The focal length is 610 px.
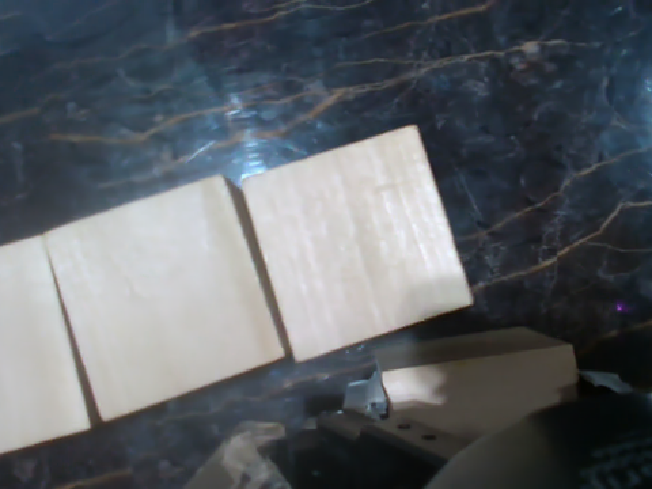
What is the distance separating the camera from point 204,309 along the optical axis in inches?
7.49

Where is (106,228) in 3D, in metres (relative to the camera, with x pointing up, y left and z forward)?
(0.005, 0.066, 0.193)

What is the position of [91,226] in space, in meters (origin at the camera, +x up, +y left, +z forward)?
(0.006, 0.071, 0.193)

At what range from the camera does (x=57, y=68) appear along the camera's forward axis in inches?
10.09

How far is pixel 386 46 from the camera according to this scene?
253 mm

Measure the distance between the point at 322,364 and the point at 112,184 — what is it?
11.1 cm

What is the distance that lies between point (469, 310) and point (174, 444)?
128 mm

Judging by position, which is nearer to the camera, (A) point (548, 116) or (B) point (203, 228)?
(B) point (203, 228)

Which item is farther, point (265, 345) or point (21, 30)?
point (21, 30)

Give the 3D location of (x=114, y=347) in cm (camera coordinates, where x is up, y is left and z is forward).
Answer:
(-3.1, 6.3, 19.0)

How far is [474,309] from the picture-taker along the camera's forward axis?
9.66 inches

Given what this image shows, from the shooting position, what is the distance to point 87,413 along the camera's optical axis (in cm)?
19.1

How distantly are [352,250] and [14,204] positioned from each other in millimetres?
146

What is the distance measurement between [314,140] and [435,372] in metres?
0.115

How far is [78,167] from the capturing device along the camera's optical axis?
0.254 metres

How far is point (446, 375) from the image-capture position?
0.177 m

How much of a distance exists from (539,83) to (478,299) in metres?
0.093

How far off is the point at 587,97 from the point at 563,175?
0.114 feet

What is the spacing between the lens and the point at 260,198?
0.635ft

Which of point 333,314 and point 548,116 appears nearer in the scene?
point 333,314

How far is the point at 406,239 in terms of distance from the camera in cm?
19.1
